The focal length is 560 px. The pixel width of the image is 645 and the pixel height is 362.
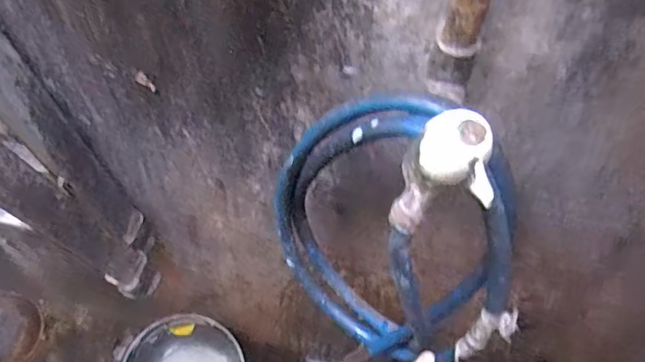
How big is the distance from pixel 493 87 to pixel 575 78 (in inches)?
2.09

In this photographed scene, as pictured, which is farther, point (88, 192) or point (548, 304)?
point (548, 304)

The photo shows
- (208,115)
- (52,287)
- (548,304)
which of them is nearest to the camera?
(208,115)

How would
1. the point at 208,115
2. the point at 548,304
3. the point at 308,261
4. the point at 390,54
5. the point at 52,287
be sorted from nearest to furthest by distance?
the point at 390,54
the point at 208,115
the point at 308,261
the point at 548,304
the point at 52,287

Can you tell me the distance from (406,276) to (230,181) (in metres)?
0.305

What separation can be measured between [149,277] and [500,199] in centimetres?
50.0

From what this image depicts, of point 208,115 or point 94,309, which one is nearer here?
point 208,115

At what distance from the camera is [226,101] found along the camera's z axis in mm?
507

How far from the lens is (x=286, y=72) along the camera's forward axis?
46.3cm

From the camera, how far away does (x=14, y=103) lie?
0.504 m

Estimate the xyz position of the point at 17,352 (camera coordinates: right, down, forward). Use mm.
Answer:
(-745, 421, 1295)

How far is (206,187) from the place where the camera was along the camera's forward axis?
65.8 cm

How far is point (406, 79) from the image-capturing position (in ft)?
1.432

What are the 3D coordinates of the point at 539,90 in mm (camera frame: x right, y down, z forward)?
(156, -65, 420)

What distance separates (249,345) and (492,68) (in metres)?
1.074

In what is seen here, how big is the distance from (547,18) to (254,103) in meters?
0.247

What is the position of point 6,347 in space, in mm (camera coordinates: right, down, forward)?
(-770, 408, 1292)

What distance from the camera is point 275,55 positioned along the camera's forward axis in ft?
1.476

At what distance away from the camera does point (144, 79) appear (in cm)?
50.9

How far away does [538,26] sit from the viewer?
1.225 ft

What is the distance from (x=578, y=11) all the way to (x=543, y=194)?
202mm

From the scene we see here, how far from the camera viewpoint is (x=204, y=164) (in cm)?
61.9
